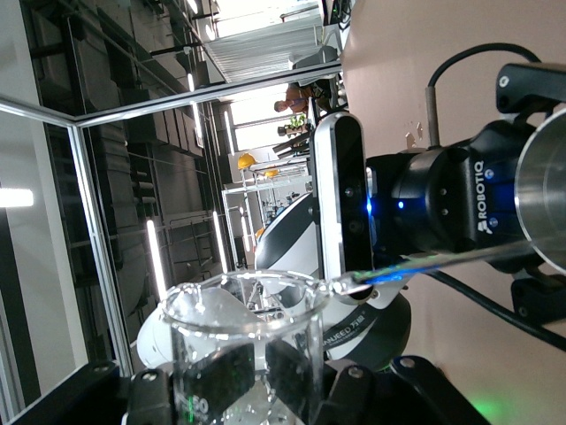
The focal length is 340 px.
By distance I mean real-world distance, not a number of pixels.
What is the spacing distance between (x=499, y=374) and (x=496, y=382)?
0.76 inches

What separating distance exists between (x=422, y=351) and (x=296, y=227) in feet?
2.820

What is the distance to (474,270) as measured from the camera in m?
0.558

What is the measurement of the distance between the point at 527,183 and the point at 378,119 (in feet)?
3.044

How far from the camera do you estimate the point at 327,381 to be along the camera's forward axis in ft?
0.372

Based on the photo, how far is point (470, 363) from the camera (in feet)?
2.077

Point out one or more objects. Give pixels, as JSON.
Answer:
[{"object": "beaker", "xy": [243, 342]}]

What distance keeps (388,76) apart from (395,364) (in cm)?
84.9

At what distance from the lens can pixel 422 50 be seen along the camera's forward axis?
2.016ft

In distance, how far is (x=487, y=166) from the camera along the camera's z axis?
0.572 feet

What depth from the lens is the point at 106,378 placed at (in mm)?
99

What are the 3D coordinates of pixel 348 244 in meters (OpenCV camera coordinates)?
(0.039, 0.019, 0.211)

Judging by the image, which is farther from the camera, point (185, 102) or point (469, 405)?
point (185, 102)

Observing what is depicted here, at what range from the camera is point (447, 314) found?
709mm

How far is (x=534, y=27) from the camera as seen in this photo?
0.341 meters

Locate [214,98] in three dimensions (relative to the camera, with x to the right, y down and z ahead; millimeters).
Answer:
(-285, -466, 1381)

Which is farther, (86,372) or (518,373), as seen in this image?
(518,373)

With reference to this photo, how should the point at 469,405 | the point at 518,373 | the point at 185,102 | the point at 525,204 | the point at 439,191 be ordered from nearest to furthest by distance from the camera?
the point at 469,405
the point at 525,204
the point at 439,191
the point at 518,373
the point at 185,102
